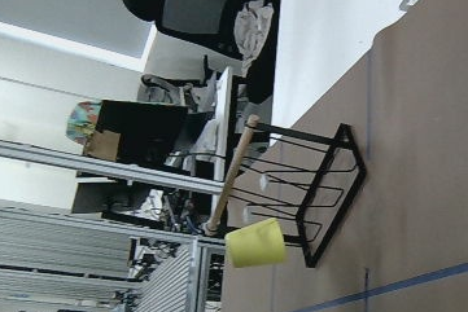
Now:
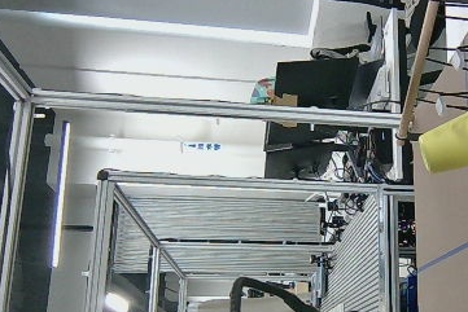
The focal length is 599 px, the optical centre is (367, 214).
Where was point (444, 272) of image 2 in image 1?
out of view
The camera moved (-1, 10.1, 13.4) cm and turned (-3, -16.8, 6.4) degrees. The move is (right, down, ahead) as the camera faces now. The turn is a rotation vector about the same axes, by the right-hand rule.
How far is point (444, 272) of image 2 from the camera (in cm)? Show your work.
Match in image 1: out of view, so can't triangulate
Depth by eye ≈ 125.4 cm
